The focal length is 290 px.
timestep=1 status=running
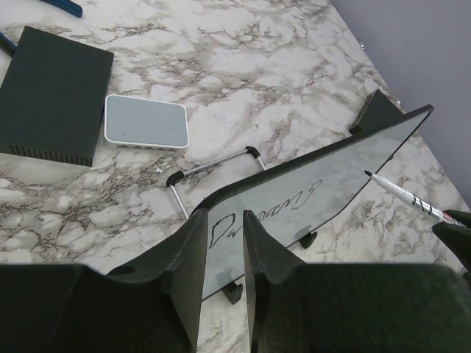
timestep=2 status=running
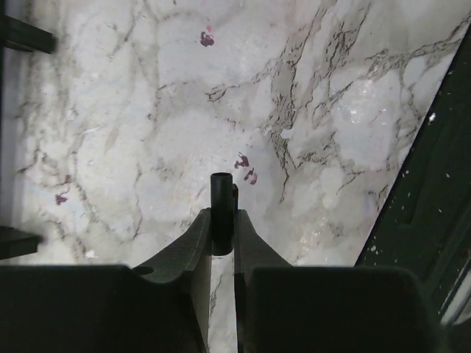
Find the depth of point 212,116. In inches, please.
7.2 in
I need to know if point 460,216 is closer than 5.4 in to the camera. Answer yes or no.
No
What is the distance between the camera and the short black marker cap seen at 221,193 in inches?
5.5 in
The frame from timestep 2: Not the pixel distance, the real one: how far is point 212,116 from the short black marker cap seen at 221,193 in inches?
2.6 in
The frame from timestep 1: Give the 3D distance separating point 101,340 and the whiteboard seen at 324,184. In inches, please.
9.4 in
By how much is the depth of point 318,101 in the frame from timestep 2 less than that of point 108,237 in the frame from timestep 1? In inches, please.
5.5 in
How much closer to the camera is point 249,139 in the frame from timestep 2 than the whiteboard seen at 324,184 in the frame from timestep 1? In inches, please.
2.9 in
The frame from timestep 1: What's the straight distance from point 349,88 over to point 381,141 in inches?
16.7 in
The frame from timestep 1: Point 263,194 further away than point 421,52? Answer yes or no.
No
